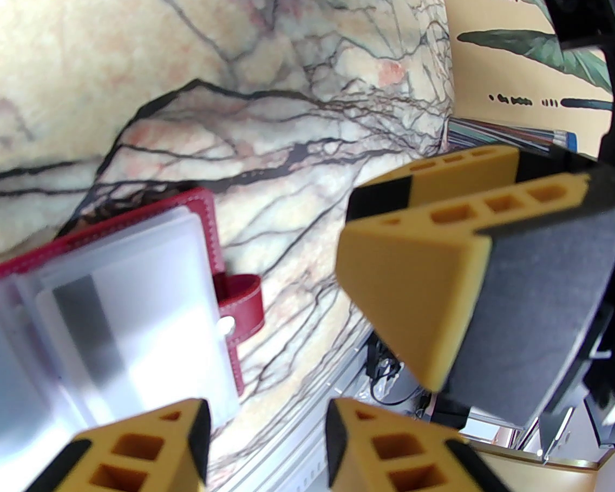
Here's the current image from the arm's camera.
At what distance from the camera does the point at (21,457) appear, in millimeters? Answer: Seen from the camera, the point at (21,457) lies at a depth of 69 millimeters.
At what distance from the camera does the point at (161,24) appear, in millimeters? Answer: Seen from the camera, the point at (161,24) lies at a depth of 97 millimeters.
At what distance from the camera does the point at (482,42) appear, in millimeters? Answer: Seen from the camera, the point at (482,42) lies at a depth of 474 millimeters.
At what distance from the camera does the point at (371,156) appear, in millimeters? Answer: Seen from the camera, the point at (371,156) lies at a depth of 251 millimeters.
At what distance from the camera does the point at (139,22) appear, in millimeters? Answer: Seen from the camera, the point at (139,22) lies at a depth of 90 millimeters.
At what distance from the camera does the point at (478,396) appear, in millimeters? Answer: Seen from the camera, the point at (478,396) lies at a depth of 68 millimeters.
